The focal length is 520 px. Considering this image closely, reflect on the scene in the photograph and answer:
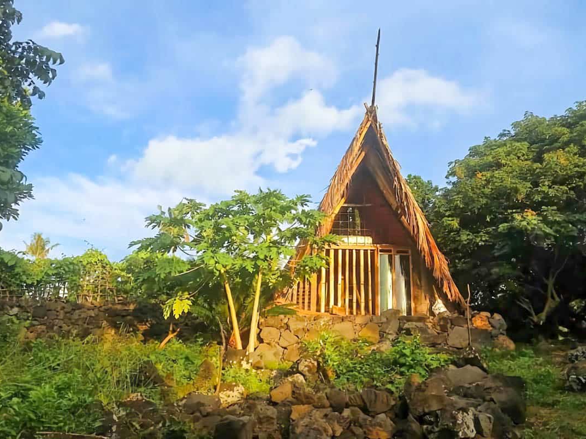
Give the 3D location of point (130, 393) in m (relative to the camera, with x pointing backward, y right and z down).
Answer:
(-5.75, -1.78, 1.90)

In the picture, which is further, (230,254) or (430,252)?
(430,252)

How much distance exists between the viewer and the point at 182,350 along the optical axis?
24.2 ft

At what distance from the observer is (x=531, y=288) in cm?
1076

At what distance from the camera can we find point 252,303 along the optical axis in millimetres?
7952

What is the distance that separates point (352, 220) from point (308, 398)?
4.93 metres

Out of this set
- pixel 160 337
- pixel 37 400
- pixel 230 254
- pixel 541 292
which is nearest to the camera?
pixel 37 400

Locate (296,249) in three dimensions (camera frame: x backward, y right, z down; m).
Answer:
(-8.47, 0.06, 0.48)

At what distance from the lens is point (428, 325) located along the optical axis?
836 centimetres

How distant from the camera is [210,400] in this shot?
18.6 feet

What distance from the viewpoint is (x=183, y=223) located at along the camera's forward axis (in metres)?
7.28

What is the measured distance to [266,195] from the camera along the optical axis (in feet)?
24.7

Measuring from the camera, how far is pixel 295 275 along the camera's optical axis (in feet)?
26.6

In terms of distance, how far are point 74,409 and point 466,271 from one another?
8421 mm

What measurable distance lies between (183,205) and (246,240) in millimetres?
1023

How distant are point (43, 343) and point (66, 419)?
258 centimetres

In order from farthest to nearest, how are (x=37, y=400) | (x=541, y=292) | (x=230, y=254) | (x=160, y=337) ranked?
(x=541, y=292) > (x=160, y=337) > (x=230, y=254) > (x=37, y=400)

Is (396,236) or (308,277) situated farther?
(396,236)

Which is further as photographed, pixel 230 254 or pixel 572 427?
pixel 230 254

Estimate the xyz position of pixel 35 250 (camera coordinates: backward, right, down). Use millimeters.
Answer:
(-11328, -5527, 666)

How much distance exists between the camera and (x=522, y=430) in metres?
4.89

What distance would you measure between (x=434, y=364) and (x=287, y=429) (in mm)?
2193

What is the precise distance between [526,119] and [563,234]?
3.81 metres
